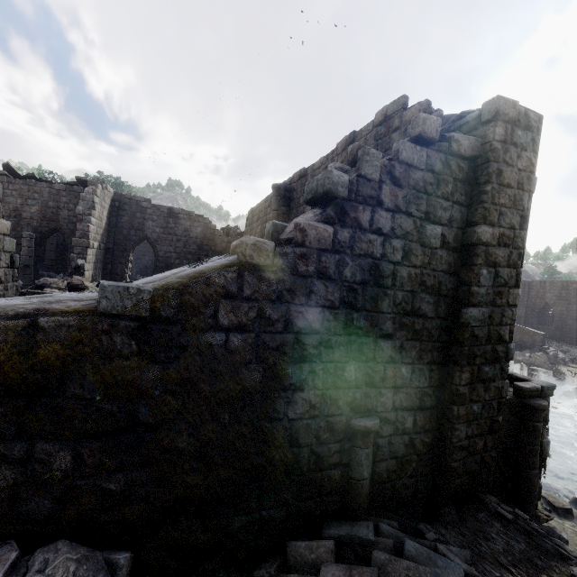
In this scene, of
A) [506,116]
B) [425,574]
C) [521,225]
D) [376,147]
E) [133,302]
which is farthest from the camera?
[376,147]

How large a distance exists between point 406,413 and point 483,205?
12.7 feet

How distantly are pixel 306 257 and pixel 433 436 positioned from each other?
4170 mm

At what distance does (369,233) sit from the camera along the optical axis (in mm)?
4527

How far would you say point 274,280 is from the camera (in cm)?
398

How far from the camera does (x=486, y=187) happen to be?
501cm

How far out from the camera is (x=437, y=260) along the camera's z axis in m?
5.08

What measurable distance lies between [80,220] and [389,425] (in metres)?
17.3

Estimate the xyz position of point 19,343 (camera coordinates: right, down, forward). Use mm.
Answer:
(-2707, 558, 2902)

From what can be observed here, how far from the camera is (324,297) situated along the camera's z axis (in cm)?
431

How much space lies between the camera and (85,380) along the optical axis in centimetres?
318

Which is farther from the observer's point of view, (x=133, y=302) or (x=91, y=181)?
(x=91, y=181)

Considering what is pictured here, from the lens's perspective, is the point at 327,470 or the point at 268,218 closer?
the point at 327,470

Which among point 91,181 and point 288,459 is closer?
point 288,459

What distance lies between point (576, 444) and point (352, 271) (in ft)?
70.6

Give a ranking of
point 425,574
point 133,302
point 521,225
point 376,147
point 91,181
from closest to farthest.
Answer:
point 133,302 < point 425,574 < point 521,225 < point 376,147 < point 91,181

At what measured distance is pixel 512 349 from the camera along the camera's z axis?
551 centimetres

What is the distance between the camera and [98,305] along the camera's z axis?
3.21m

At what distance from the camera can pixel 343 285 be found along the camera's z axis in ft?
14.5

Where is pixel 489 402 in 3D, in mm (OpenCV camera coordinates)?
(3792, 2146, 5430)

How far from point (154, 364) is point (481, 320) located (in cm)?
532

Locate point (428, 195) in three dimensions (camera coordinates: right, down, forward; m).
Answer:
(2.38, -1.59, 4.91)

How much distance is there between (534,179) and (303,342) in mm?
5363
